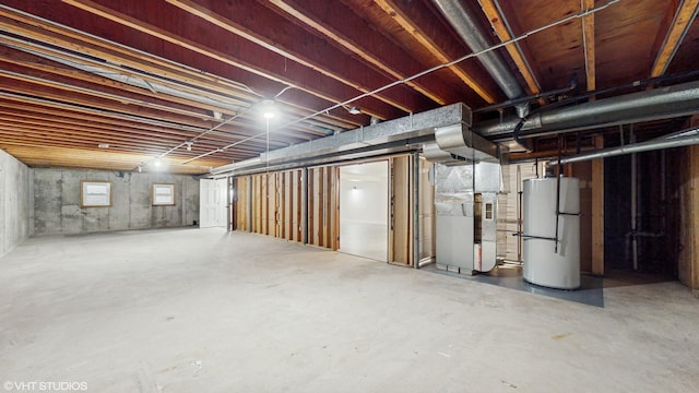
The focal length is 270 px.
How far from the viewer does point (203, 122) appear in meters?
3.90

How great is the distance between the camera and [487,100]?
9.59 ft

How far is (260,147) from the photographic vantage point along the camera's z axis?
5.77 metres

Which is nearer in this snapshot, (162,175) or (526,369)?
(526,369)

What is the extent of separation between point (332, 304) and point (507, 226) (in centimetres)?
370

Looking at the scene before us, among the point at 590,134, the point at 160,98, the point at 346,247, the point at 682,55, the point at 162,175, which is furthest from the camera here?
the point at 162,175

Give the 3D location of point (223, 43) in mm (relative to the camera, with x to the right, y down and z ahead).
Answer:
(-942, -1145, 2021)

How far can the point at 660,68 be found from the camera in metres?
2.17

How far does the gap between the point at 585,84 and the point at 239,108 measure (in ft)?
12.5

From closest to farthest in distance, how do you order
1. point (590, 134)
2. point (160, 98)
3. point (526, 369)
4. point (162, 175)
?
point (526, 369)
point (160, 98)
point (590, 134)
point (162, 175)

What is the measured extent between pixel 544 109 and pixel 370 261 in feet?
11.1

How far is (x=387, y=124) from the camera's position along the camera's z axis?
3.54 m

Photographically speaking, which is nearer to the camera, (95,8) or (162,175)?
(95,8)

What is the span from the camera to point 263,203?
8.22 metres

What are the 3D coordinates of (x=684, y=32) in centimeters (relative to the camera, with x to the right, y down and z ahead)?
(210, -103, 170)

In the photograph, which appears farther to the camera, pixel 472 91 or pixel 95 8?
pixel 472 91

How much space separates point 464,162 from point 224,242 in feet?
19.4

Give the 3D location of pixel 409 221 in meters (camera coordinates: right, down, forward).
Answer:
(1.01, 0.42, 4.59)

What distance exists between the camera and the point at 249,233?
8.76m

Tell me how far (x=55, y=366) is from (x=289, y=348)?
59.8 inches

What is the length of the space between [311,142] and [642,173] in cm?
575

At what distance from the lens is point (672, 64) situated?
2.53 metres

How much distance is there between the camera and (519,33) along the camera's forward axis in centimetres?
194
